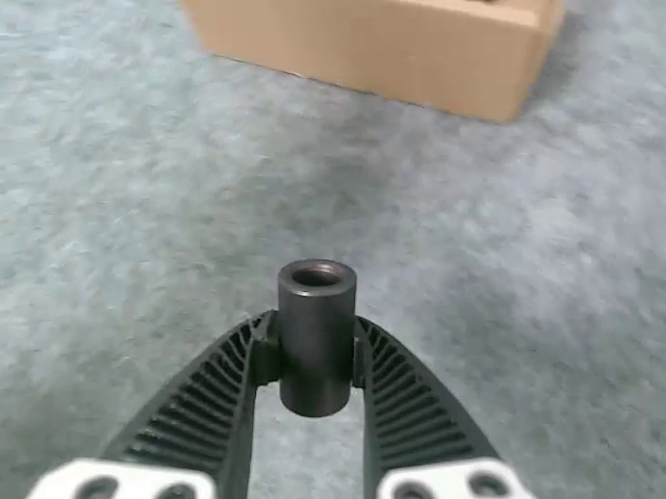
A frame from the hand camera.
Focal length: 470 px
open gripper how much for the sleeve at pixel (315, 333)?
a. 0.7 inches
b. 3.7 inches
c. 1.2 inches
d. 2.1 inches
a
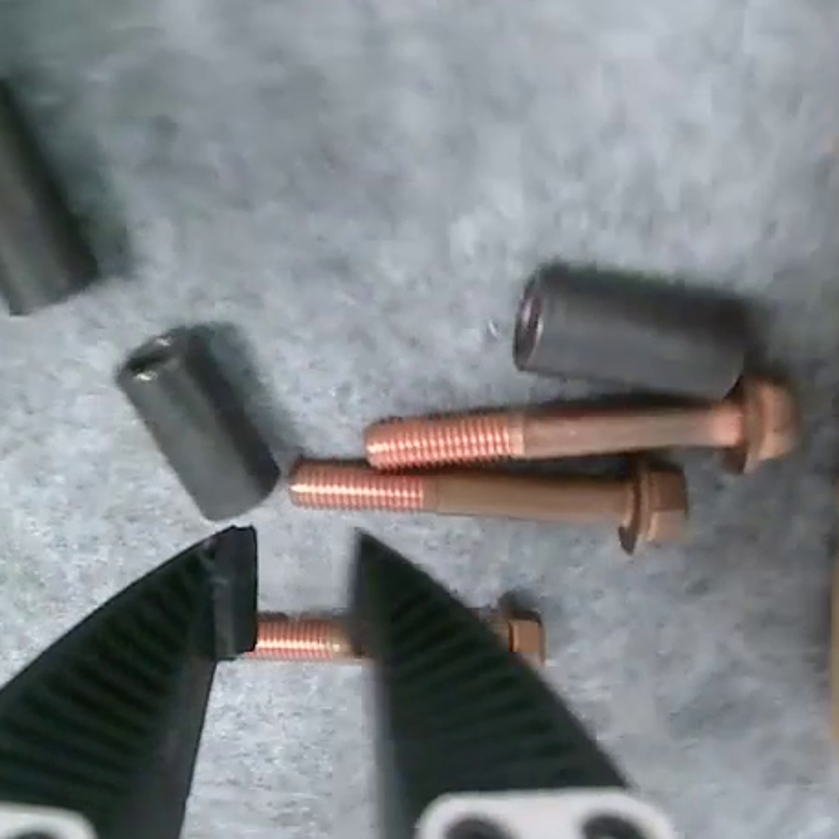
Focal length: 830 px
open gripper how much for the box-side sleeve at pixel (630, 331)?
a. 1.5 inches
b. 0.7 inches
b
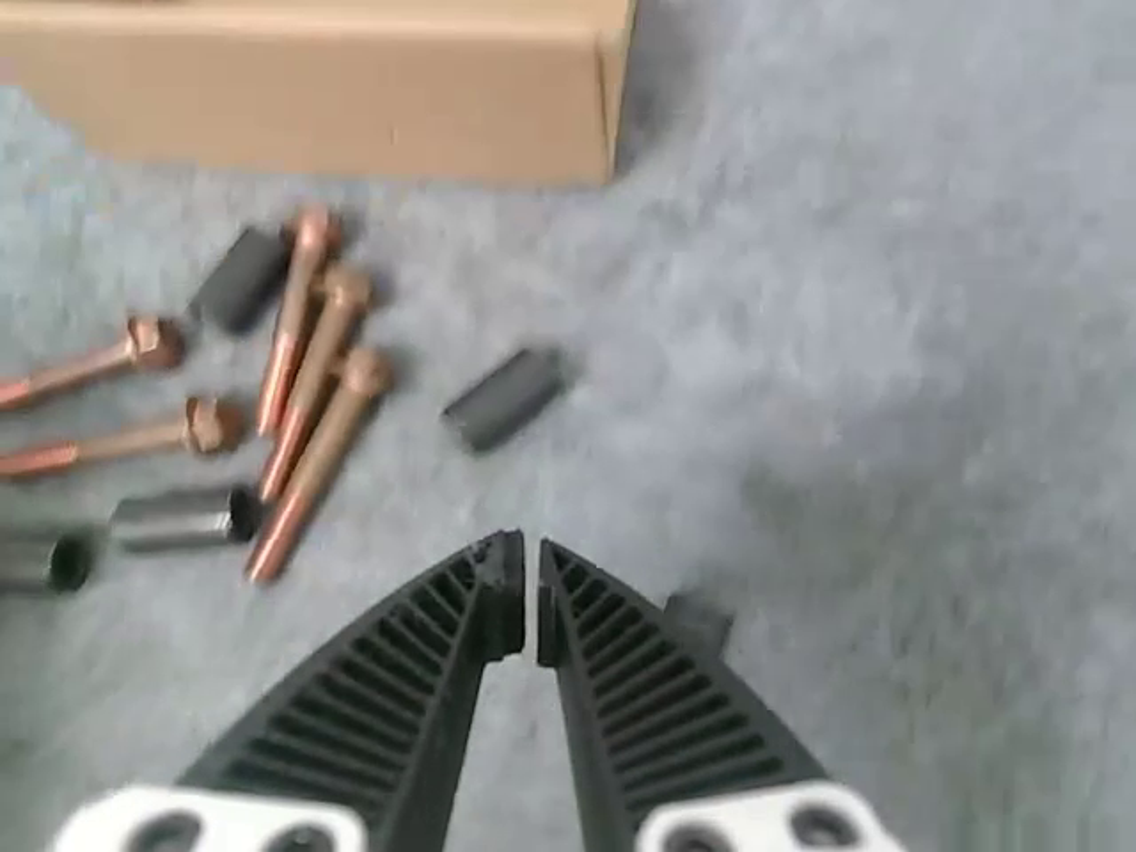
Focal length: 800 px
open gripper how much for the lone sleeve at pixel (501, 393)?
0.7 inches.
